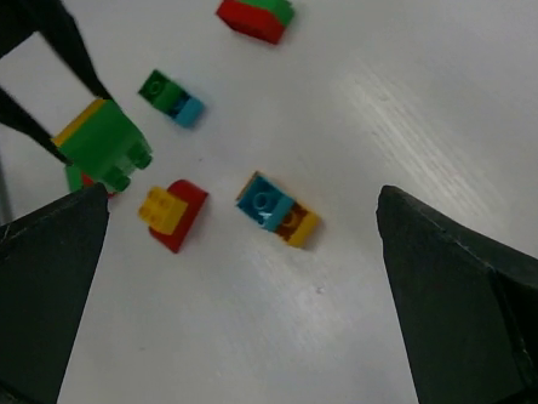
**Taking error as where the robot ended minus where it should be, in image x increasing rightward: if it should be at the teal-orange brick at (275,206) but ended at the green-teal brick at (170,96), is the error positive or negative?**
negative

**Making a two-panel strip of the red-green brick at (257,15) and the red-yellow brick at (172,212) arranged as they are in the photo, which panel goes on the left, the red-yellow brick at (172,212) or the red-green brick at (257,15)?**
the red-yellow brick

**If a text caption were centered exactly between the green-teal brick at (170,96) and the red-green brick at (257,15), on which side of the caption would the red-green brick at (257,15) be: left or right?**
right

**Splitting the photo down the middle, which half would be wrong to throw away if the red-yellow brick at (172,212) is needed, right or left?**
left

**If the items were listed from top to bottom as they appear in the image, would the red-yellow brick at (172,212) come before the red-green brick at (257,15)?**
no

